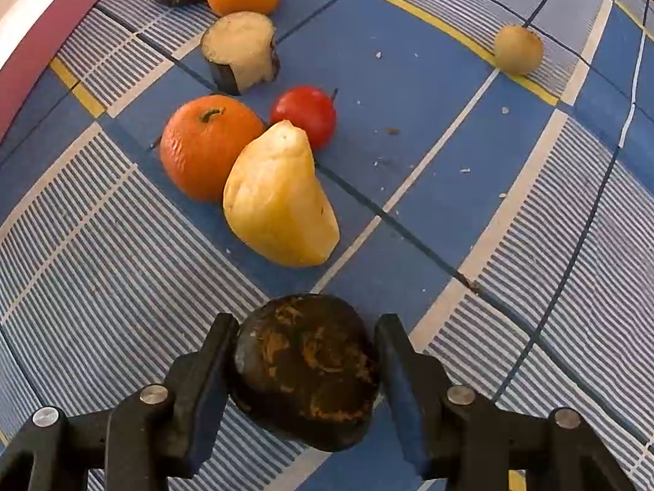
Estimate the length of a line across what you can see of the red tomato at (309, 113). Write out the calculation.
Physical span ≈ 2.5 cm
Opposite edges: (279, 95), (335, 130)
Span in pixels = √((335 - 279)² + (130 - 95)²) = 66 px
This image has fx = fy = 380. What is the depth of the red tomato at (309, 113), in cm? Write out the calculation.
Depth = focal length × physical span / span in pixels = 380 × 2.5 / 66 = 14.4 cm
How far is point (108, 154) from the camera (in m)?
0.158
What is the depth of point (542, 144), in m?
0.147
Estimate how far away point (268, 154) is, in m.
0.106
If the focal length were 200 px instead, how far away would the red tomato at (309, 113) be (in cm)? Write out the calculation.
Depth = focal length × physical span / span in pixels = 200 × 2.5 / 66 = 7.6 cm
